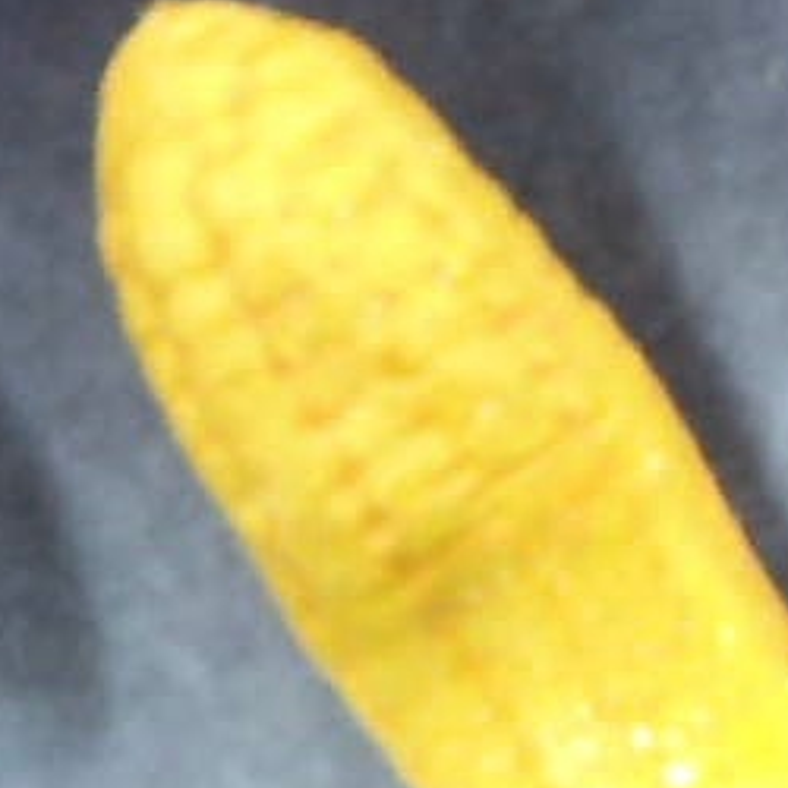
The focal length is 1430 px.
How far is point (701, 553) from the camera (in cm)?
12.3
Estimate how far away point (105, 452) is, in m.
0.145
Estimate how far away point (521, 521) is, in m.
0.118
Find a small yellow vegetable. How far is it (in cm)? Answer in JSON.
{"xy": [464, 486], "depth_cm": 11.7}
